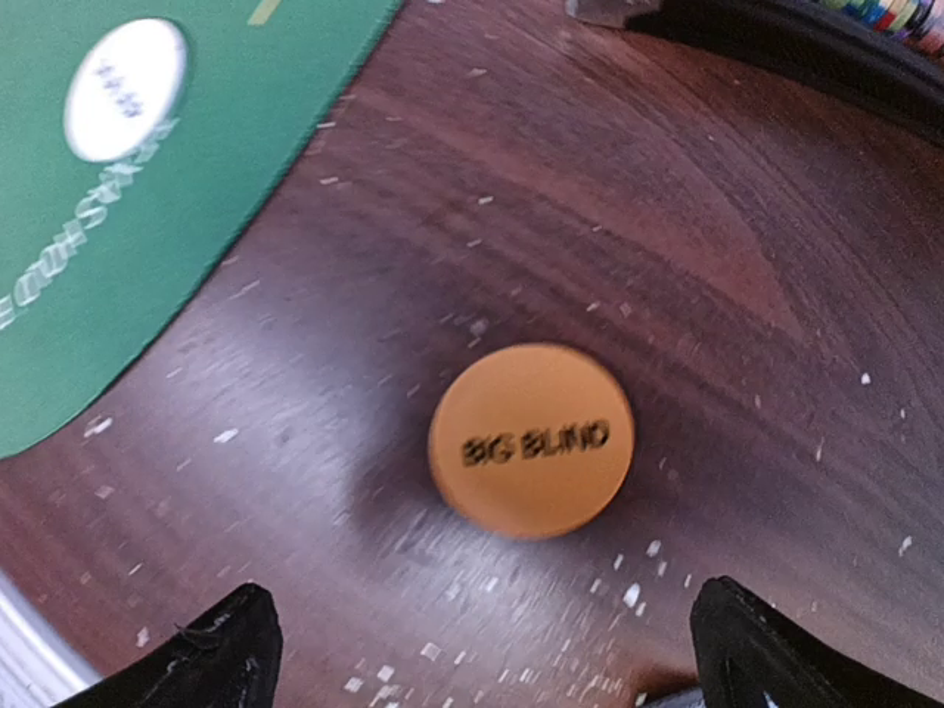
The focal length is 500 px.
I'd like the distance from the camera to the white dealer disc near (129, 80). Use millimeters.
Maybe 113 mm.

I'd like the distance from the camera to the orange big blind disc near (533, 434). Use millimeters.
Maybe 117 mm.

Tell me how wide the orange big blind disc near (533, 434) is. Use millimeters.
Somewhere near 49 mm.

